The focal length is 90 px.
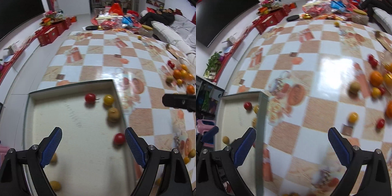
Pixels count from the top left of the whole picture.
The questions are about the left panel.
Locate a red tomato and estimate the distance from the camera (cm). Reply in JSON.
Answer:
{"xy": [90, 98], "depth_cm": 19.6}

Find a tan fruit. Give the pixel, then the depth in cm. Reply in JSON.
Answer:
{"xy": [114, 114], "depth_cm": 17.0}

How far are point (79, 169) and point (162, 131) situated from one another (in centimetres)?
20.0

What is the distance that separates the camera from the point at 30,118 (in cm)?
17.4

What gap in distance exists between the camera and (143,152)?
0.211ft

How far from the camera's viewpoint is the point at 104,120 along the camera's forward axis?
0.617 feet

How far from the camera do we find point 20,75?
1.10m

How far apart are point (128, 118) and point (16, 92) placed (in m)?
1.42

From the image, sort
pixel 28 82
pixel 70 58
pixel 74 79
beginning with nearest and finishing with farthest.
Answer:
pixel 74 79 < pixel 70 58 < pixel 28 82

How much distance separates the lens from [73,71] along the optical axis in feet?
0.86

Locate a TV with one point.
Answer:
[9,22]

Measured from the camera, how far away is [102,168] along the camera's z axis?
139 mm

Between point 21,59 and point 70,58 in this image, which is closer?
point 70,58

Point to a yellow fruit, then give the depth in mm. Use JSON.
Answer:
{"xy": [108, 99], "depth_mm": 196}

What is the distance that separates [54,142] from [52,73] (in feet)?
0.77

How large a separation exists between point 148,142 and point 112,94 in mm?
138

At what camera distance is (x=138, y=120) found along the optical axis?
189 millimetres

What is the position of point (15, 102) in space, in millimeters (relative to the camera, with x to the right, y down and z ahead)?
(-1070, 42, 859)

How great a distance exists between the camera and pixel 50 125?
0.18 meters

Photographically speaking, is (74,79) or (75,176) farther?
(74,79)

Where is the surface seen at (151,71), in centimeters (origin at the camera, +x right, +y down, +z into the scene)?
(17.8, -8.8, 26.1)

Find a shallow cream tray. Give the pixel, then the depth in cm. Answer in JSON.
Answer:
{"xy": [44, 96], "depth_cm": 20.4}

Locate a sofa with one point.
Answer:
[183,35]
